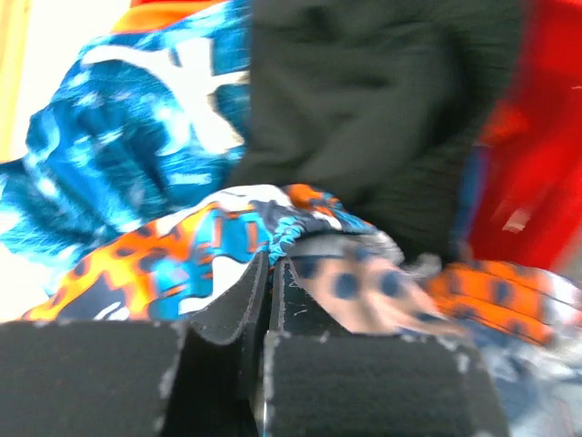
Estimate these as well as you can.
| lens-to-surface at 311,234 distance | 15 centimeters |
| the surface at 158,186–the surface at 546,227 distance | 23 centimeters |
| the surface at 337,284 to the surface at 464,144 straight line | 8 centimeters |
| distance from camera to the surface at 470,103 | 14 centimeters |
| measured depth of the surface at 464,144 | 14 centimeters |
